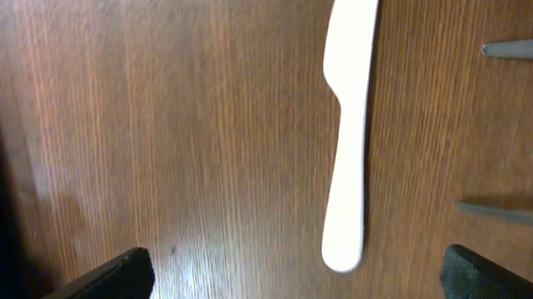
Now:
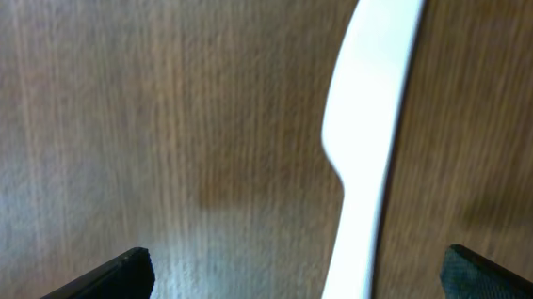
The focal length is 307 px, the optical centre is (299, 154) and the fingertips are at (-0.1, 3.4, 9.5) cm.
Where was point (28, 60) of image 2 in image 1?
[131, 34]
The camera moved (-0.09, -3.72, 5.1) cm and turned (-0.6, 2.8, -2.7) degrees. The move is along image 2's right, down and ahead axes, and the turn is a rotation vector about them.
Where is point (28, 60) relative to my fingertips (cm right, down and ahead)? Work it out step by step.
Match in image 1: (131, 34)
Lens distortion: small
Without the rotation = (131, 34) rotated by (0.6, -2.8, 2.7) degrees = (116, 18)
Shift in x = 116 - 28 = 88 px
Pixels from centre = 116 - 299 = -183 px
Depth = (focal length * move right - pixels from centre * move ahead) / shift = (307 * (-0.09) - (-183) * 5.1) / 88 = (-27.63 - (-933.3)) / 88 = 905.67 / 88 = 10.3 cm
Right of the camera = (x - centre x) * depth / focal length = (28 - 299) * 10.3 / 307 = -9.1 cm
Down from the camera = (y - centre y) * depth / focal length = (60 - 154) * 10.3 / 307 = -3.2 cm
From the fingertips = (right, down, depth) - fingertips = (-9.1, -3.2, 10.3) - (-0.1, 3.4, 9.5) = (-9.0, -6.6, 0.8) cm
Would closing now pinch that exact spot? no
